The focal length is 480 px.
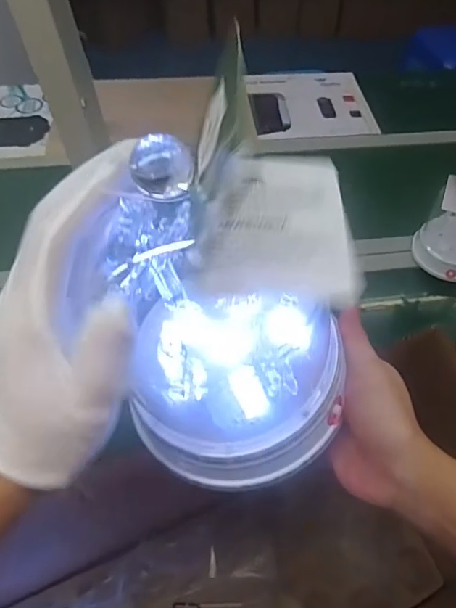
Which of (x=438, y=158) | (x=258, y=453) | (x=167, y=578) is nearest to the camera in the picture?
(x=258, y=453)

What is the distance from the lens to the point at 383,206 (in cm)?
122.6

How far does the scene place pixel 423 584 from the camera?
595 mm

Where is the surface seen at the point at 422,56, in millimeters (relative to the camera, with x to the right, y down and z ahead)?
(766, -973, 1748)

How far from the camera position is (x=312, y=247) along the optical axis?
0.189 metres

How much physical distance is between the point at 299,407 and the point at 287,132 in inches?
40.09

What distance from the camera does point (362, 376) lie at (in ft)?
1.034

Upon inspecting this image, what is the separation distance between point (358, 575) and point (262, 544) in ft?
0.419

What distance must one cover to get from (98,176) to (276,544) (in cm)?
57.9

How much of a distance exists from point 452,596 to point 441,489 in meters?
0.396

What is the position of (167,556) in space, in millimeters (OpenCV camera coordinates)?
(-65, 290, 594)

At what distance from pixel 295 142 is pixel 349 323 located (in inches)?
36.69

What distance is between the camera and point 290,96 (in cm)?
125.3

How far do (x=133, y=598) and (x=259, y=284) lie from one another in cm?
54.5

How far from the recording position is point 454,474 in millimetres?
293

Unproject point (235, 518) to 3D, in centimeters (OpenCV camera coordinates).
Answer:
(1.5, 27.3, 64.6)

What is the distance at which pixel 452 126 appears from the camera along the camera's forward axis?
1195mm

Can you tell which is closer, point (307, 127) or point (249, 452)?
point (249, 452)

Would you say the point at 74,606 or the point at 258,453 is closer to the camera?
the point at 258,453

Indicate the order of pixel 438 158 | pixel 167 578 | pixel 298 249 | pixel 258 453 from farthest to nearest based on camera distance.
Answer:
pixel 438 158 > pixel 167 578 > pixel 258 453 > pixel 298 249

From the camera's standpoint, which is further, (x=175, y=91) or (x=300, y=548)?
(x=175, y=91)

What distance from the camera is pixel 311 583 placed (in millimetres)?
621

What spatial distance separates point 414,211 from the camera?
1.217 meters
